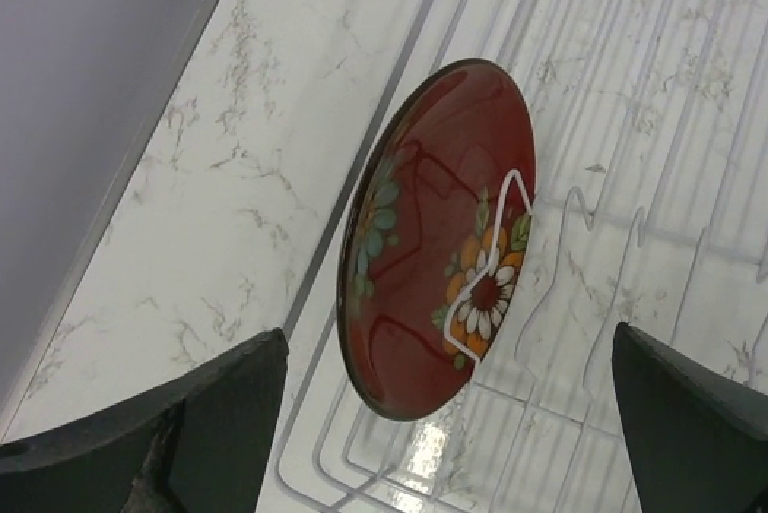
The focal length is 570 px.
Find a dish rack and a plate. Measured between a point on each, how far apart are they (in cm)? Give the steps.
Dish rack: pixel (716, 86), depth ≈ 34.2 cm
Plate: pixel (421, 225), depth ≈ 23.6 cm
Offset across the image ≈ 19.5 cm
Depth offset = 34.2 - 23.6 = 10.6 cm
Total distance = √(offset across the image² + depth offset²) = √(19.5² + 10.6²) = 22.2 cm
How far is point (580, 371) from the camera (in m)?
0.315
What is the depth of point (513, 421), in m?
0.314
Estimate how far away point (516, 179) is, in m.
0.264
